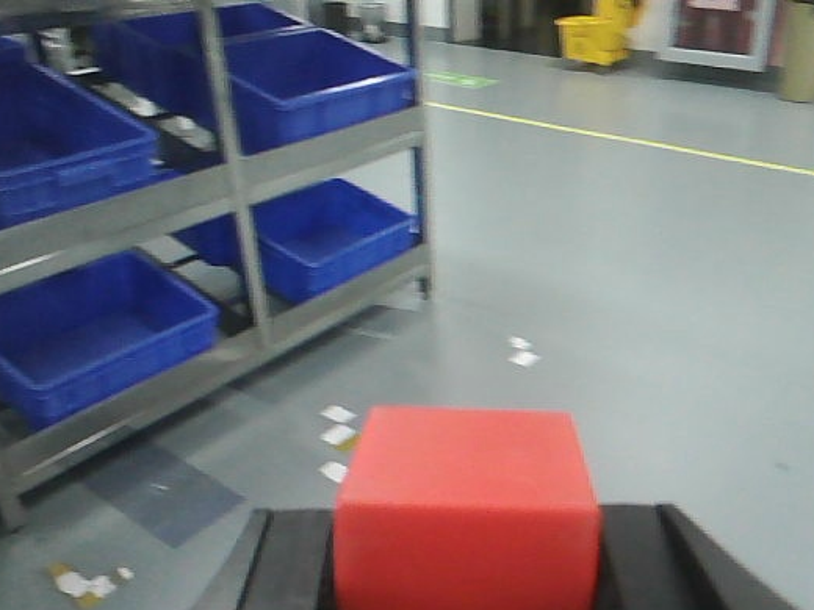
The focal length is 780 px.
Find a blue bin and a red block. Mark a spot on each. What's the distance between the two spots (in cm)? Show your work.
Blue bin: pixel (74, 337), depth ≈ 178.3 cm
Red block: pixel (467, 535), depth ≈ 10.3 cm
Offset in the image plane ≈ 88.7 cm
Depth offset = 178.3 - 10.3 = 168.0 cm
Straight-line distance = √(offset in the image plane² + depth offset²) = √(88.7² + 168.0²) = 190.0 cm
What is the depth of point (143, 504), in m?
1.595
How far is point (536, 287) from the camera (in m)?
2.352
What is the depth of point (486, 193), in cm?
304.1
